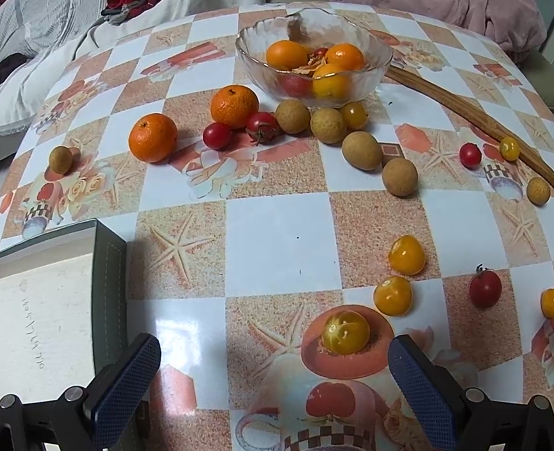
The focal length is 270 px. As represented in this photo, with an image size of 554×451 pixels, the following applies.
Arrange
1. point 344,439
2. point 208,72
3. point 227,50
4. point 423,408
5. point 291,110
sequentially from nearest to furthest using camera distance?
point 423,408 < point 344,439 < point 291,110 < point 208,72 < point 227,50

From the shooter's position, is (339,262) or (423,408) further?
(339,262)

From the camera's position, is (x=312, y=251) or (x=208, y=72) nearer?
(x=312, y=251)

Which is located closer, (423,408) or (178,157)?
(423,408)

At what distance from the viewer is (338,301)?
145 millimetres

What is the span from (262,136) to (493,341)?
21.2 centimetres

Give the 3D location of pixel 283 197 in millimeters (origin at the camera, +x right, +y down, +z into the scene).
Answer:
(4, -18, 176)

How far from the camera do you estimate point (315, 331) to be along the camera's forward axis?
0.139 metres

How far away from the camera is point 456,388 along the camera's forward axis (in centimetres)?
6.0

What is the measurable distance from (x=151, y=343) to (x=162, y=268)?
0.073m

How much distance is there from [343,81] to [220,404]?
0.704ft

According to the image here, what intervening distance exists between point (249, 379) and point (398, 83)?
0.933 feet

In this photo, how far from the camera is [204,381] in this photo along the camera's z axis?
0.423ft

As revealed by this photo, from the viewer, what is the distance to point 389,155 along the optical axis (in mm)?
189

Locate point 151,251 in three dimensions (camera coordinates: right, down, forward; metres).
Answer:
(-0.082, 0.015, 0.165)

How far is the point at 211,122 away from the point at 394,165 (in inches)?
5.74

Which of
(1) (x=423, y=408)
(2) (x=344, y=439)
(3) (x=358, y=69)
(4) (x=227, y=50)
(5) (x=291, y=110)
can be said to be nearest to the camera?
(1) (x=423, y=408)

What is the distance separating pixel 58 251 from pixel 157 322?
100mm

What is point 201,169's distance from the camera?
19.1 centimetres

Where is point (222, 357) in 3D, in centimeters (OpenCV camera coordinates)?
(-3.0, 7.1, 13.5)

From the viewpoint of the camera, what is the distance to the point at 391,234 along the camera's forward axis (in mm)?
161

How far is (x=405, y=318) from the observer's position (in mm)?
138

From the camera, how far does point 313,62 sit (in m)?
0.206
